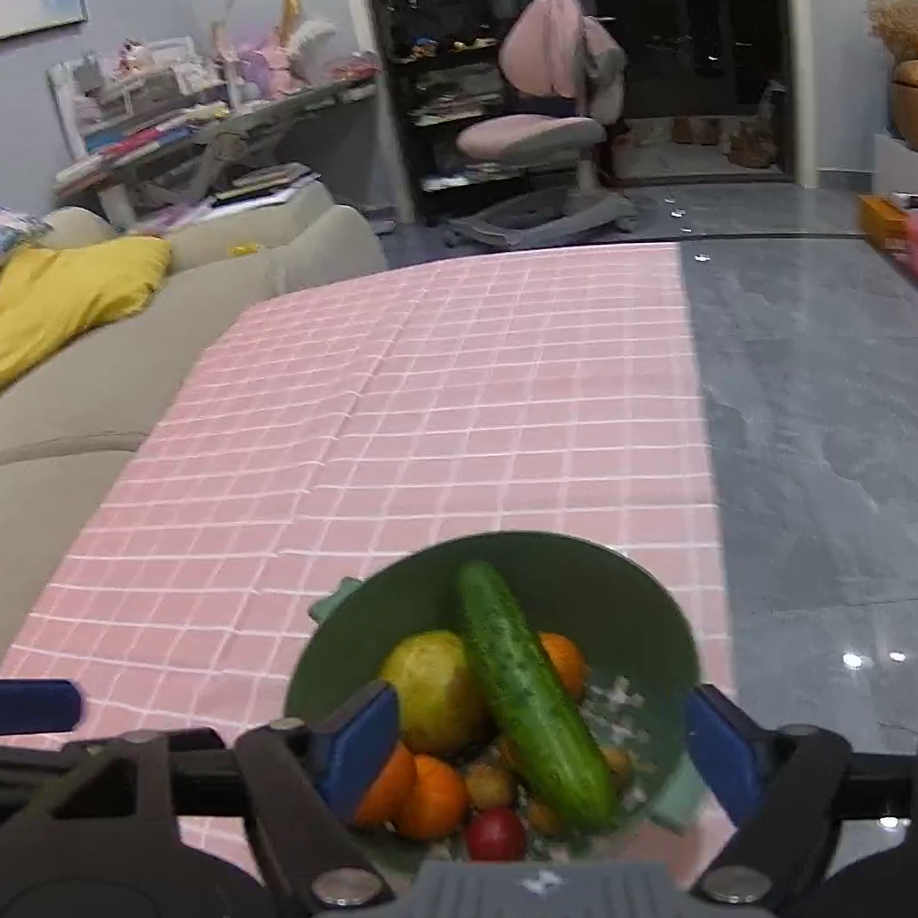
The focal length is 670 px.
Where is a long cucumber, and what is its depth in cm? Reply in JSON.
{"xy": [532, 695], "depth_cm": 29.1}
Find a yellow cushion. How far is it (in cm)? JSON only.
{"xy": [68, 298], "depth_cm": 104.6}
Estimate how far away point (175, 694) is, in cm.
41.6
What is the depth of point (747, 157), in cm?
278.9
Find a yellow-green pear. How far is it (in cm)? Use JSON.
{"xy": [435, 686], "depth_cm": 32.6}
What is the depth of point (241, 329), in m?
0.914
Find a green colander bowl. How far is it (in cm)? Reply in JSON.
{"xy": [660, 625], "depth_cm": 32.3}
